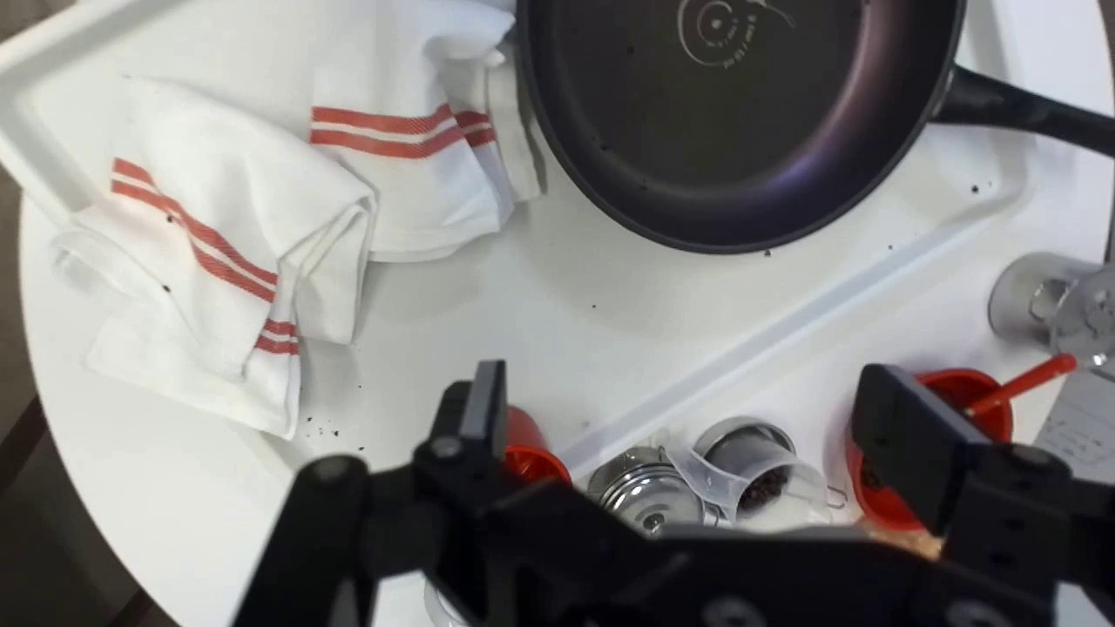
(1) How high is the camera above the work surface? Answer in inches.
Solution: 18.3 inches.
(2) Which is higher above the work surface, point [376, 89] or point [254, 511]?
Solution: Point [376, 89].
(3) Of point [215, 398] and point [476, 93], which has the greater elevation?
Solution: Point [215, 398].
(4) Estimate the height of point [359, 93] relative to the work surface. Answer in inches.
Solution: 0.7 inches.
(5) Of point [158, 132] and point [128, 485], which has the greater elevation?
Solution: Point [158, 132].
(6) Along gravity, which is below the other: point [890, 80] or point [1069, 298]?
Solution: Point [890, 80].
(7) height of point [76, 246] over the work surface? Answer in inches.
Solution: 1.7 inches.
